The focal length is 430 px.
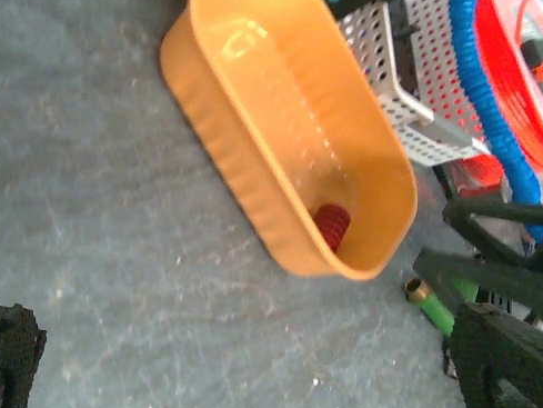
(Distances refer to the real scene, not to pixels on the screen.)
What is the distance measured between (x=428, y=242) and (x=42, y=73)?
44.1 centimetres

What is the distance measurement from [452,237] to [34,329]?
55.8cm

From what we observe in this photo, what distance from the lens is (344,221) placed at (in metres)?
0.37

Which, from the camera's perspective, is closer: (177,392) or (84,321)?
(84,321)

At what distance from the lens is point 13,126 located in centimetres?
24.1

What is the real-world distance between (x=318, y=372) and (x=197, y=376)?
11.4 cm

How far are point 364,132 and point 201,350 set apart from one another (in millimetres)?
248

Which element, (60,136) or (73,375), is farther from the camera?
(60,136)

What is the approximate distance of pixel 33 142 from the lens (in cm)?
24.6

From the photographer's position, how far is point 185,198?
30.8cm

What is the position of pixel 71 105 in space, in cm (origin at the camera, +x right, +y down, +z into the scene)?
(-12.8, -6.3, 26.8)

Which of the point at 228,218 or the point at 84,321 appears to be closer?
the point at 84,321

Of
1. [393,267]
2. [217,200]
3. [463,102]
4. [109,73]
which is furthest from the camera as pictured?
[463,102]

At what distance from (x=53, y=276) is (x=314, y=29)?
0.30 metres

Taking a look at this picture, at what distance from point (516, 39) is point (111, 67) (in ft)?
1.68

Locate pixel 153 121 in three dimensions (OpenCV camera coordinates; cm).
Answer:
(-8.5, -5.9, 30.8)

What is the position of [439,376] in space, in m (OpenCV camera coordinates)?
(0.176, 0.181, 0.467)

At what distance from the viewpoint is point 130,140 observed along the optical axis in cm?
29.1

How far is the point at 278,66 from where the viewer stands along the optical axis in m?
0.42

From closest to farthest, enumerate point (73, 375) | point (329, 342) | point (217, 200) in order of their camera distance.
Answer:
point (73, 375)
point (217, 200)
point (329, 342)

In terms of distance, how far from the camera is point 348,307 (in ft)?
1.30

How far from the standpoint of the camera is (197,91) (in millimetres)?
298

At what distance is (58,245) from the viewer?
240mm
